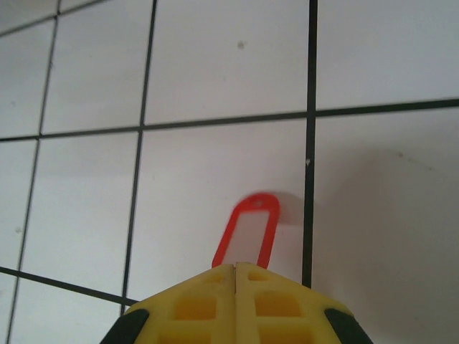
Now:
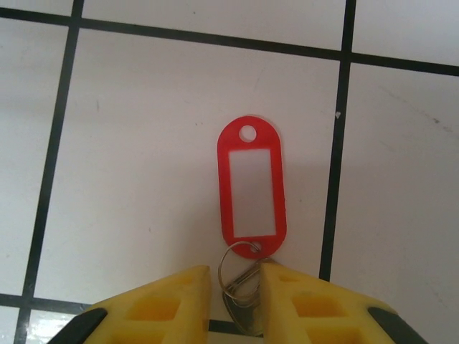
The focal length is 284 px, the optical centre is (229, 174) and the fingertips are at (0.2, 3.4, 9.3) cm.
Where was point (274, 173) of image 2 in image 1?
[269, 226]
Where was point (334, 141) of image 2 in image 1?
[306, 185]
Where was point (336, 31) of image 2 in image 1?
[301, 97]
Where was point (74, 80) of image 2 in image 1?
[142, 164]
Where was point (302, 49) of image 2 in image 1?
[280, 116]
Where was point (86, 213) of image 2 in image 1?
[151, 246]
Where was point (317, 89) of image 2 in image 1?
[291, 145]
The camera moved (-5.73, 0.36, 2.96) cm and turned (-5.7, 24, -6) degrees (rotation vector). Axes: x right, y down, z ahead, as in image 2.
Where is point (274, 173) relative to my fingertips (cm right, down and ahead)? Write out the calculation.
Same point in image 1: (269, 226)
Lens distortion: small
Corrected for the turn = (269, 226) rotated by (5.7, -24, 6) degrees = (144, 196)
Disparity in x = 144 - 274 = -130 px
Pixels from centre = 144 - 229 = -85 px
Depth = (focal length * move right - pixels from centre * move ahead) / disparity = (284 * (-5.73) - (-85) * 2.96) / (-130) = (-1627.32 - (-251.6)) / (-130) = -1375.72 / (-130) = 10.6 cm
Right of the camera = (x - centre x) * depth / focal length = (274 - 229) * 10.6 / 284 = 1.7 cm
Down from the camera = (y - centre y) * depth / focal length = (173 - 174) * 10.6 / 284 = 0.0 cm
Offset = (right, down, depth) - fingertips = (1.7, 0.0, 10.6) - (0.2, 3.4, 9.3) = (1.5, -3.4, 1.3) cm
Is that point where the fingertips would close? no
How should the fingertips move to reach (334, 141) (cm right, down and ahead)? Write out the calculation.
Same point in image 1: (306, 185)
Lens distortion: small
Corrected for the turn = (306, 185) rotated by (5.7, -24, 6) degrees = (185, 158)
Disparity in x = 185 - 334 = -149 px
Pixels from centre = 185 - 229 = -44 px
Depth = (focal length * move right - pixels from centre * move ahead) / disparity = (284 * (-5.73) - (-44) * 2.96) / (-149) = (-1627.32 - (-130.24)) / (-149) = -1497.08 / (-149) = 10.0 cm
Right of the camera = (x - centre x) * depth / focal length = (334 - 229) * 10.0 / 284 = 3.7 cm
Down from the camera = (y - centre y) * depth / focal length = (141 - 174) * 10.0 / 284 = -1.2 cm
Offset = (right, down, depth) - fingertips = (3.7, -1.2, 10.0) - (0.2, 3.4, 9.3) = (3.5, -4.6, 0.7) cm
Is that point where the fingertips would close? no
